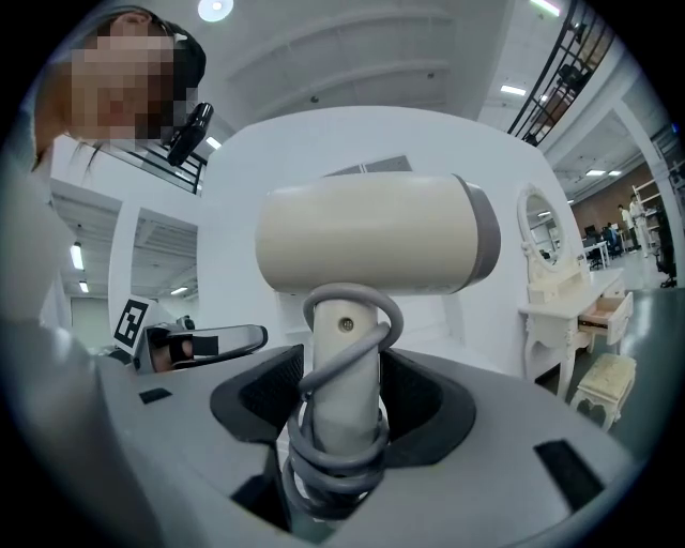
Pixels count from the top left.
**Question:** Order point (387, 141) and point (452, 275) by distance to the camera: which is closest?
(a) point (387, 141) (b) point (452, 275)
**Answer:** (b)

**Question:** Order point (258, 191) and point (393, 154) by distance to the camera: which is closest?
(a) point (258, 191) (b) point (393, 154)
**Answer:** (b)

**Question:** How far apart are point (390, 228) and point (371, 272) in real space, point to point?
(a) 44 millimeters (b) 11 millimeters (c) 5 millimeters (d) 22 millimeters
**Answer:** (d)

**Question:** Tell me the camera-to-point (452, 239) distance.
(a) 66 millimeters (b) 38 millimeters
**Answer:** (a)

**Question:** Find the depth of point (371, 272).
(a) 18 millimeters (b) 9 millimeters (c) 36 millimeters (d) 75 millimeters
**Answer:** (d)

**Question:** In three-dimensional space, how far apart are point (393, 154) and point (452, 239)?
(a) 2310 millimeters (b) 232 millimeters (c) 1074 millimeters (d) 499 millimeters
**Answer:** (c)

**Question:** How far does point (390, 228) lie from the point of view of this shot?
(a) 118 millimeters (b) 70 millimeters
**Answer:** (b)

